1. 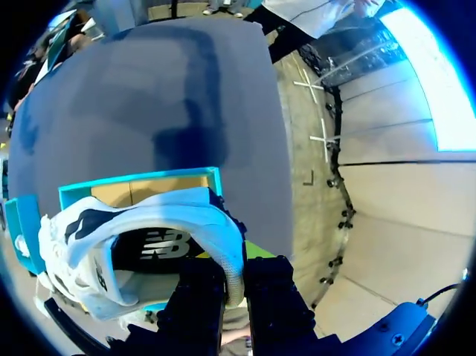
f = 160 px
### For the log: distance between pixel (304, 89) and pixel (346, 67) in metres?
Just about 0.60 m.

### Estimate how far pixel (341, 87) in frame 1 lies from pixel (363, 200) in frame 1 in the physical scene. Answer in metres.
That's roughly 1.32 m.

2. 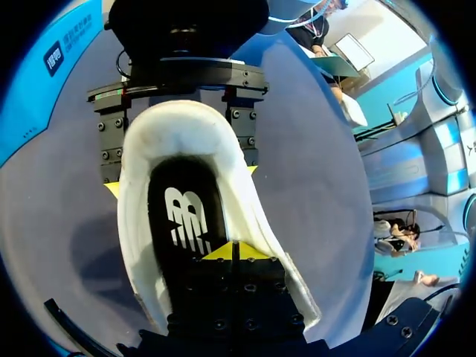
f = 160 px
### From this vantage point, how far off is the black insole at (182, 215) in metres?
That's 0.11 m.

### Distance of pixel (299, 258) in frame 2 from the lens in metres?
About 0.19 m from the camera.

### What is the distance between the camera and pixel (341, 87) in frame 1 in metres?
Its depth is about 1.33 m.

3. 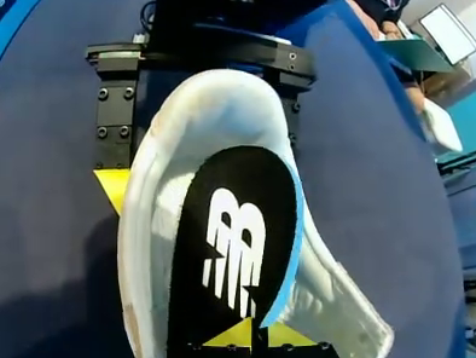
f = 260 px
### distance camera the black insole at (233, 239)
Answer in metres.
I'd estimate 0.10 m.

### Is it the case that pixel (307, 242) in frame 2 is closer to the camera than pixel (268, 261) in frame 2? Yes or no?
no

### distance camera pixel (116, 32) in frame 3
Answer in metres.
Close to 0.23 m.

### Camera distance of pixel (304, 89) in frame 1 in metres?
Around 1.35 m.

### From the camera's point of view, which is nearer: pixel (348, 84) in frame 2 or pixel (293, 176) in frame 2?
It looks like pixel (293, 176) in frame 2 is nearer.

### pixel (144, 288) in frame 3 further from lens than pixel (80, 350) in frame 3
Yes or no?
no

